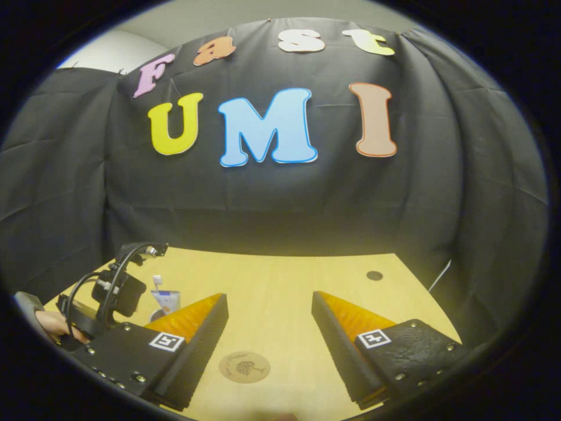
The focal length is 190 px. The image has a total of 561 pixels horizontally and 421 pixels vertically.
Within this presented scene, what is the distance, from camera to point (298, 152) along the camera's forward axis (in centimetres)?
59.6

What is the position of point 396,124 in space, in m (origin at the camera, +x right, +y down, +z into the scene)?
(0.404, -0.336, 0.494)

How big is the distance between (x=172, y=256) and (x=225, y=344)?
0.521 m

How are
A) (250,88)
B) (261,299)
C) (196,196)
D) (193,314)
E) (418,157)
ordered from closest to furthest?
1. (193,314)
2. (261,299)
3. (418,157)
4. (250,88)
5. (196,196)

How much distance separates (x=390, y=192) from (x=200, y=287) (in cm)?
69.5

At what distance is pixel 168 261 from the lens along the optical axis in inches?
24.38

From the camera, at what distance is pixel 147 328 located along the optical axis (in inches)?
2.46

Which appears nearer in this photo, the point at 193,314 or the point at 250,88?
the point at 193,314

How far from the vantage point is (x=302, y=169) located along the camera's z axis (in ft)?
2.000

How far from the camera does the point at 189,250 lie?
0.730m

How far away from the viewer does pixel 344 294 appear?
16.86 inches

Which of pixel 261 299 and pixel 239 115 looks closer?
pixel 261 299

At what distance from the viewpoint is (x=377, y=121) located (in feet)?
1.642

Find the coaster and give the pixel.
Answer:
(244,367)

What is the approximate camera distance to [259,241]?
0.713 metres

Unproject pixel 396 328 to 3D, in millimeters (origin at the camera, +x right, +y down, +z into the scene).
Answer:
(64, 70, 66)

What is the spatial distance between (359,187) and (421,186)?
0.244m

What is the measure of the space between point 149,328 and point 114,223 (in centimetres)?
119.2
